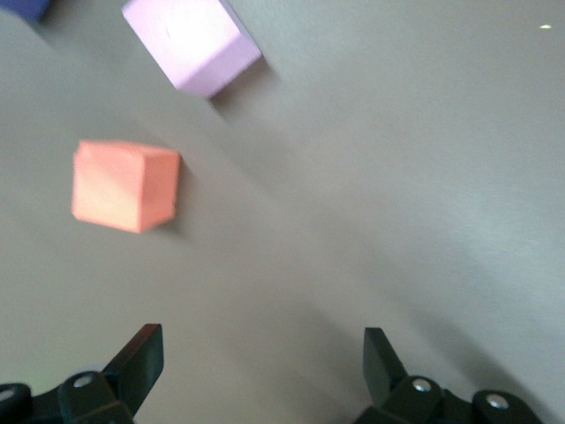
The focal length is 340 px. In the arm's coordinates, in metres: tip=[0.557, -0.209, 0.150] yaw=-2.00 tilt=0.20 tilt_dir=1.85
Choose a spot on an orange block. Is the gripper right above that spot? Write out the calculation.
Orange block: pixel (124, 185)
Where the gripper would land: (299, 246)
Gap right in the image ≈ -0.129 m
Gap up in the image ≈ 0.064 m
Image right, in the arm's axes = (cos(yaw), sin(yaw)) = (cos(-2.00), sin(-2.00)) = (-0.416, -0.909)
Image up, in the arm's axes = (-sin(yaw), cos(yaw)) = (0.909, -0.416)
Move = gap right × image right + gap up × image up = -0.129 × (-0.416, -0.909) + 0.064 × (0.909, -0.416) = (0.112, 0.091) m
Goal = tip + move = (0.557, -0.209) + (0.112, 0.091) = (0.669, -0.118) m
Distance to move = √(0.112² + 0.091²) = 0.144 m
Lined up (within 0.02 m)? 0.144 ≥ 0.02, so no
